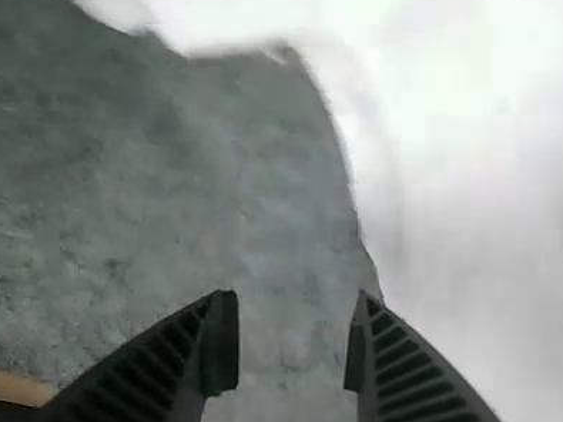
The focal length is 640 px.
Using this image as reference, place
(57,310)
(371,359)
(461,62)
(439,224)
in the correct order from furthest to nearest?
(57,310) > (439,224) > (461,62) > (371,359)

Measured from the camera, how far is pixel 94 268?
0.194 m

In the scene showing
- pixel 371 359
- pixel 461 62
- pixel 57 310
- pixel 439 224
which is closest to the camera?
pixel 371 359

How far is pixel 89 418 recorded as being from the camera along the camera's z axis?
9.3 centimetres

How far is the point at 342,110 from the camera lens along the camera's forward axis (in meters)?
0.164

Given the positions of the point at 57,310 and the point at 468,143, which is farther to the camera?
the point at 57,310

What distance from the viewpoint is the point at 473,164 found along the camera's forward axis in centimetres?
16.9

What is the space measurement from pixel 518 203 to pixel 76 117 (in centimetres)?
12.0

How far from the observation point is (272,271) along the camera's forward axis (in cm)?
19.0

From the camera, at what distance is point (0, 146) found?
0.574 feet

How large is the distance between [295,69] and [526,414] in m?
0.138

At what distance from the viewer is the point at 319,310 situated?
7.73 inches

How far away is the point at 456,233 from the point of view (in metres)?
0.179

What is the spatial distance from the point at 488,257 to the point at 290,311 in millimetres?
60

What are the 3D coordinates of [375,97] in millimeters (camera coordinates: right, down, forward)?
(24, -28, 161)

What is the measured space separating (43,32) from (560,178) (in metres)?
0.137

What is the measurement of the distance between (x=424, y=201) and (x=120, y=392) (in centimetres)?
10.3

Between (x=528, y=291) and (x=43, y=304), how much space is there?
0.484 feet

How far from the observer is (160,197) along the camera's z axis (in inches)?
7.09

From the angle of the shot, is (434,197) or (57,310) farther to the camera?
(57,310)

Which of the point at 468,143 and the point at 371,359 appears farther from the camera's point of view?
the point at 468,143

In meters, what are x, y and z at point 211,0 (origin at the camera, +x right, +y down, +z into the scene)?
(-0.017, -0.050, 0.152)

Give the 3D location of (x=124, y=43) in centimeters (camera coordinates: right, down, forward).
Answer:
(-3.9, -4.1, 15.8)
